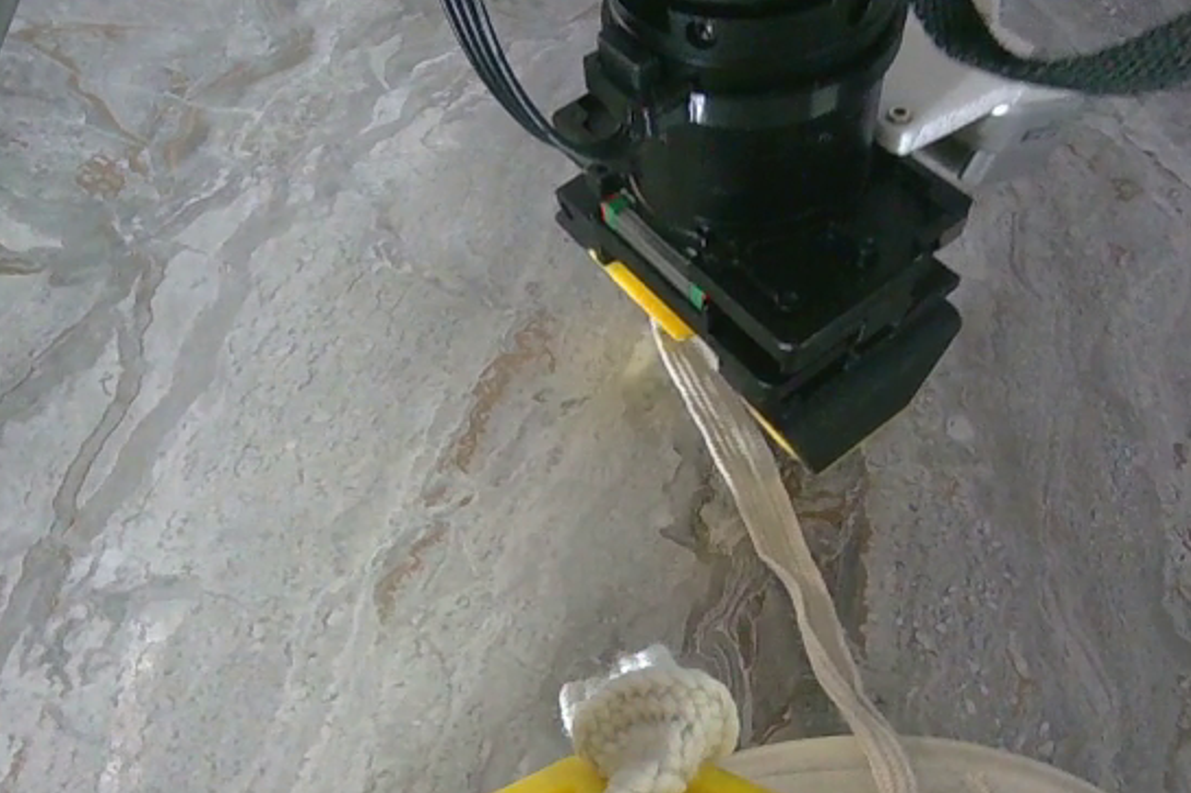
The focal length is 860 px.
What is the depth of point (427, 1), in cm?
39.3
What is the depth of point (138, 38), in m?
0.362
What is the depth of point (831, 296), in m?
0.184
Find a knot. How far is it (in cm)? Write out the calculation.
Position in the image: (656, 724)
Endpoints: (593, 696), (682, 789)
Apparent size = √((682 - 593)² + (789 - 696)²) = 129 px
Real size ≈ 1.3 cm
Distance from the camera = focal length × real size / apparent size = 860 × 1.3 / 129 = 8.7 cm
